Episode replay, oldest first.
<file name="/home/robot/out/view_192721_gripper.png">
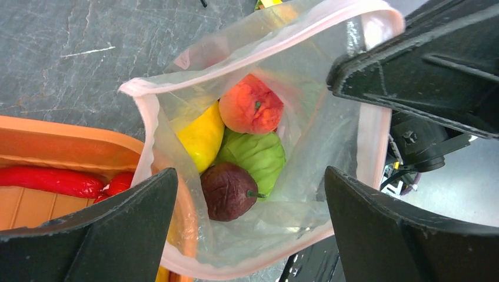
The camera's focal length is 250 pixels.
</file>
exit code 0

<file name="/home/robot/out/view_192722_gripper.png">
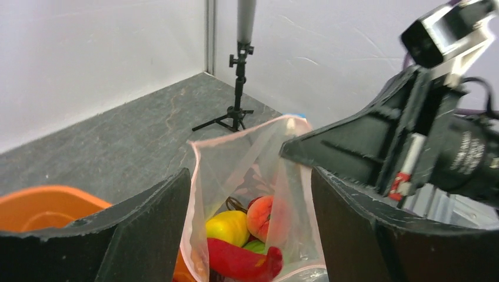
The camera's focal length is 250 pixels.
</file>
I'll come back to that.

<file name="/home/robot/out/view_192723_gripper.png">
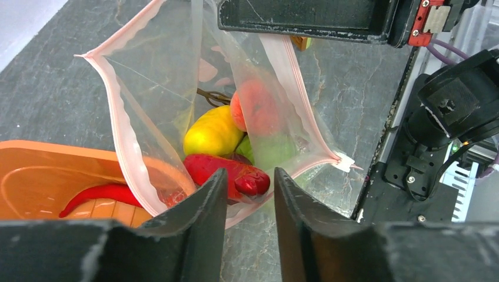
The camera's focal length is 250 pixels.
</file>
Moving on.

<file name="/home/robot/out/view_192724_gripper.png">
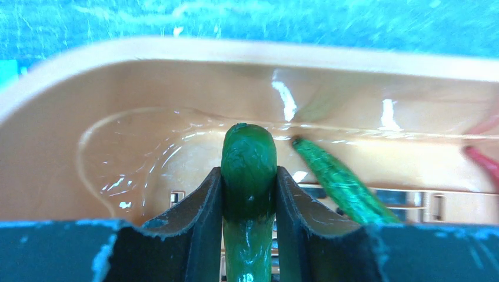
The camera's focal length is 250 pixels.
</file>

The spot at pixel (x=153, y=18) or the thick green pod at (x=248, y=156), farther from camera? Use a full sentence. From the camera's viewpoint, the farther of the spot at pixel (x=153, y=18) and the thick green pod at (x=248, y=156) is the spot at pixel (x=153, y=18).
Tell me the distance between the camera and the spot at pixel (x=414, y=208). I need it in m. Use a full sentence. The spot at pixel (x=414, y=208) appears at a camera distance of 0.244 m.
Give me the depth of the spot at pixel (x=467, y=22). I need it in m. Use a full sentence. The camera is separated from the spot at pixel (x=467, y=22) by 0.270 m.
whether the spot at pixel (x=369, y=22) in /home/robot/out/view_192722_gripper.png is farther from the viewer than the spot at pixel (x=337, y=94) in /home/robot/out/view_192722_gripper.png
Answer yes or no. no
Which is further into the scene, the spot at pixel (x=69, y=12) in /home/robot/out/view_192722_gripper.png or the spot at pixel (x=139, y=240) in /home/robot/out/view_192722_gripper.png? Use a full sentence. Between the spot at pixel (x=69, y=12) in /home/robot/out/view_192722_gripper.png and the spot at pixel (x=139, y=240) in /home/robot/out/view_192722_gripper.png, the greater distance from the camera belongs to the spot at pixel (x=69, y=12) in /home/robot/out/view_192722_gripper.png.
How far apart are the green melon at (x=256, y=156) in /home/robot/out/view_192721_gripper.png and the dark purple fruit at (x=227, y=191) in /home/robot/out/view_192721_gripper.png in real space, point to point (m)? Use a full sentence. Taking depth into account, the green melon at (x=256, y=156) in /home/robot/out/view_192721_gripper.png and the dark purple fruit at (x=227, y=191) in /home/robot/out/view_192721_gripper.png are 0.050 m apart.
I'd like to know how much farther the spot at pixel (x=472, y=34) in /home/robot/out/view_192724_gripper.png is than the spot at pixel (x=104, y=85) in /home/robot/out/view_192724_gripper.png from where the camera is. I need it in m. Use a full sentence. The difference in camera distance, the spot at pixel (x=472, y=34) in /home/robot/out/view_192724_gripper.png minus the spot at pixel (x=104, y=85) in /home/robot/out/view_192724_gripper.png, is 0.171 m.
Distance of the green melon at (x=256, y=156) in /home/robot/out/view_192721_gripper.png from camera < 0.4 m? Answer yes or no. yes
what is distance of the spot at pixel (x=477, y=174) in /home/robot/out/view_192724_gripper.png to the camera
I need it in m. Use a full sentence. The depth of the spot at pixel (x=477, y=174) in /home/robot/out/view_192724_gripper.png is 0.256 m.
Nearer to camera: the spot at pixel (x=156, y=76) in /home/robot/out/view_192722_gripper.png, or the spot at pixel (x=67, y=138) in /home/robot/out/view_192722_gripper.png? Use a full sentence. Of the spot at pixel (x=156, y=76) in /home/robot/out/view_192722_gripper.png and the spot at pixel (x=67, y=138) in /home/robot/out/view_192722_gripper.png, the camera is closer to the spot at pixel (x=67, y=138) in /home/robot/out/view_192722_gripper.png.
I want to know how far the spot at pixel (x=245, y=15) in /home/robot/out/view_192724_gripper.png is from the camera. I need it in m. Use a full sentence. The camera is separated from the spot at pixel (x=245, y=15) in /home/robot/out/view_192724_gripper.png by 0.258 m.
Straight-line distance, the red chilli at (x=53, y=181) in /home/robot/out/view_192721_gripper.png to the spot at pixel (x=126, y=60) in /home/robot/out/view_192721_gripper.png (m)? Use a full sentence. Measured in 3D, the distance from the red chilli at (x=53, y=181) in /home/robot/out/view_192721_gripper.png to the spot at pixel (x=126, y=60) in /home/robot/out/view_192721_gripper.png is 0.193 m.
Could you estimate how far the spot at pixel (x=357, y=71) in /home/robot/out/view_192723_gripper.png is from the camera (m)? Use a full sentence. Measured from the camera, the spot at pixel (x=357, y=71) in /home/robot/out/view_192723_gripper.png is 0.438 m away.
